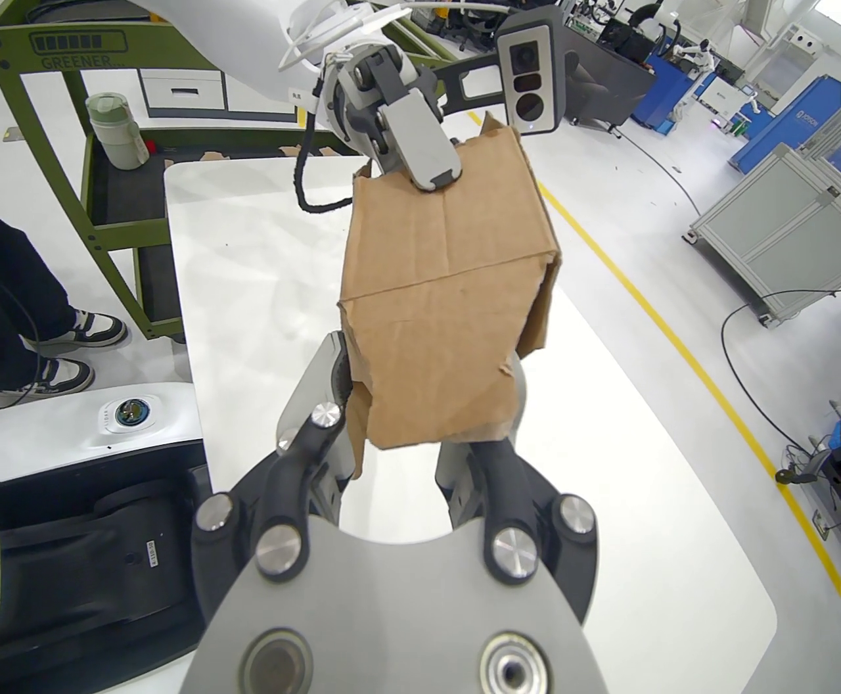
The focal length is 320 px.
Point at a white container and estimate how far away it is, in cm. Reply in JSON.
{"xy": [115, 129], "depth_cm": 58.8}
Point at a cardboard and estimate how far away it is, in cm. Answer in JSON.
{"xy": [460, 328], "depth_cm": 9.4}
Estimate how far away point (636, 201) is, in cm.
267.9
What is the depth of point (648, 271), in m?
2.088
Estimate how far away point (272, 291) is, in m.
0.427
